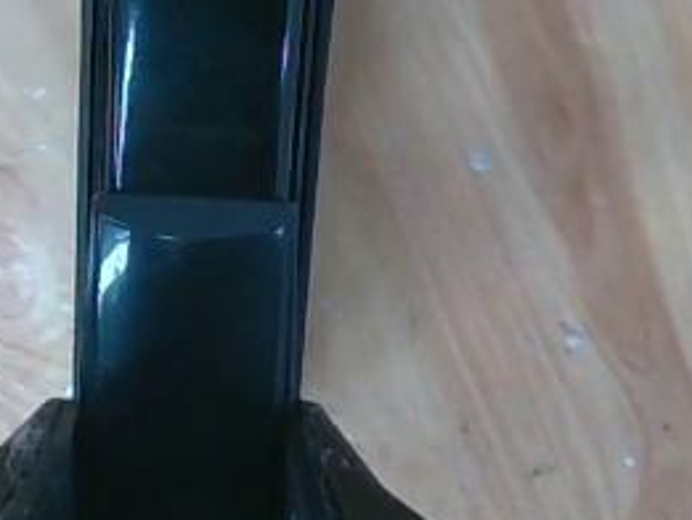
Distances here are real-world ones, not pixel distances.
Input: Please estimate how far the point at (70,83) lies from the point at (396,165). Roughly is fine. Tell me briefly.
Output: 2 in
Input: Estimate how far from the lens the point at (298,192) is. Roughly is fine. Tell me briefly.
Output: 5 in, roughly.
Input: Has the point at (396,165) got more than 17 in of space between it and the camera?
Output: No.
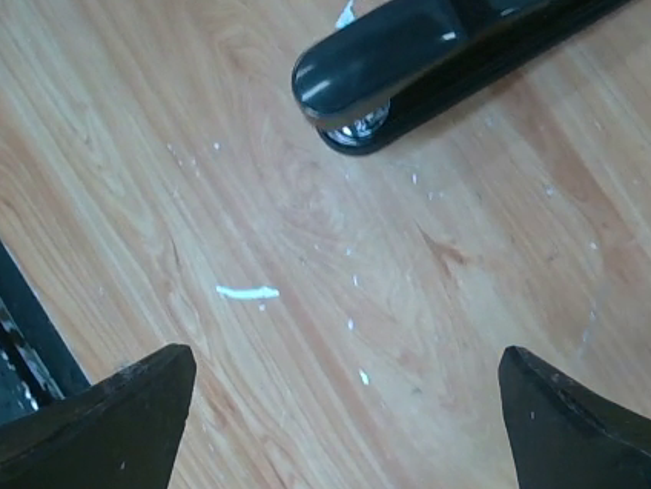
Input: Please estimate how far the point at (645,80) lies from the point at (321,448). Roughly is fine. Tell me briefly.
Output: 9 in
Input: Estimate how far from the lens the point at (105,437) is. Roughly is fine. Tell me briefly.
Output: 4 in, roughly.
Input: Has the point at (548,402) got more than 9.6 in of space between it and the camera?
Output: No.
